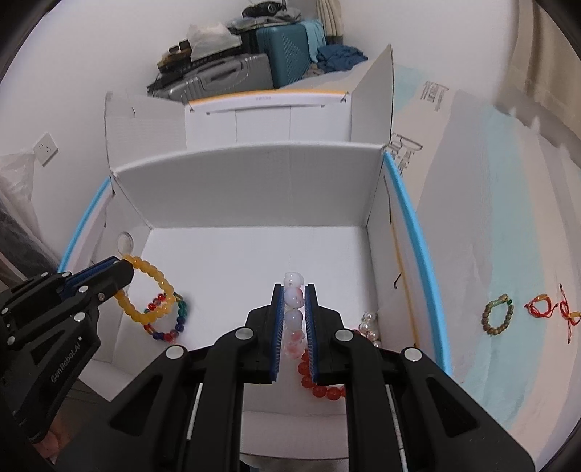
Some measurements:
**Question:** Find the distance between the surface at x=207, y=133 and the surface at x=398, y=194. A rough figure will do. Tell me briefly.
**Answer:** Straight line: 16 inches.

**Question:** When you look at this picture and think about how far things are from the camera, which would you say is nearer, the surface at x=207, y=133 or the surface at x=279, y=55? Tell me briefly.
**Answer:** The surface at x=207, y=133 is nearer.

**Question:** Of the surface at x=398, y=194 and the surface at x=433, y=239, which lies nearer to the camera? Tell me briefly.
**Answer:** The nearer one is the surface at x=398, y=194.

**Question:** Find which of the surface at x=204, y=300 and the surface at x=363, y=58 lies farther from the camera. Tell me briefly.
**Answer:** the surface at x=363, y=58

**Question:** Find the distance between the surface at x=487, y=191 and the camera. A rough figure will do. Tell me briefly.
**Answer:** About 13 inches.

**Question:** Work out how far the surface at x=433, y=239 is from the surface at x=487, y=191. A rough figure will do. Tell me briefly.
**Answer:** Around 9 inches.

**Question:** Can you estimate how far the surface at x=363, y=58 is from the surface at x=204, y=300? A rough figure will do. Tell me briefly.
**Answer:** Looks like 46 inches.

